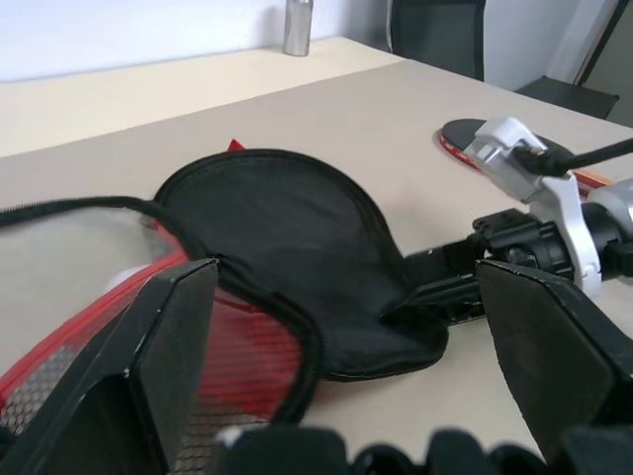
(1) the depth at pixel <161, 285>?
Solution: 7.7 cm.
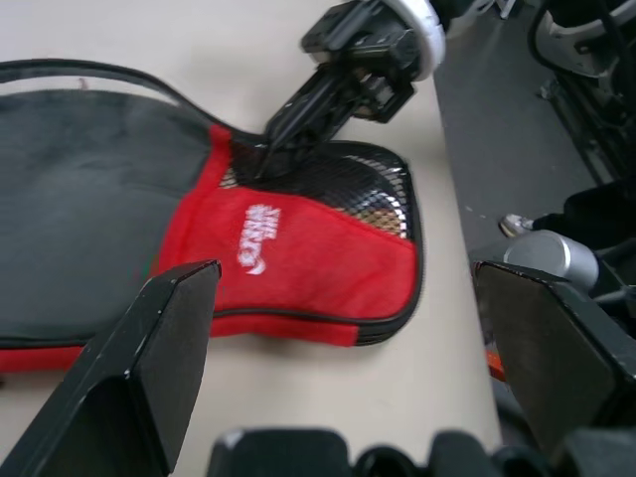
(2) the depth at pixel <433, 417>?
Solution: 16.9 cm.
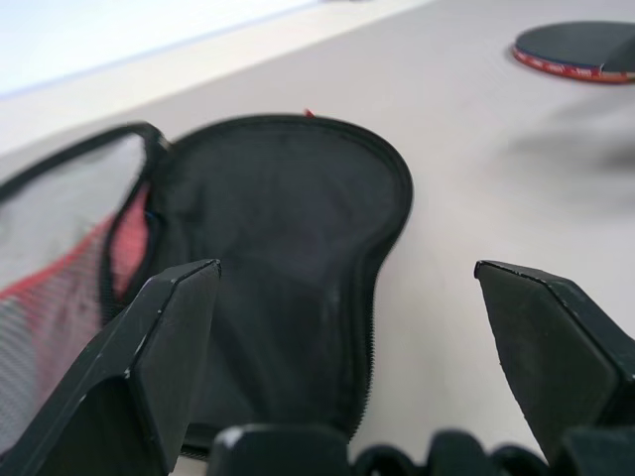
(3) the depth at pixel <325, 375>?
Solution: 16.9 cm.
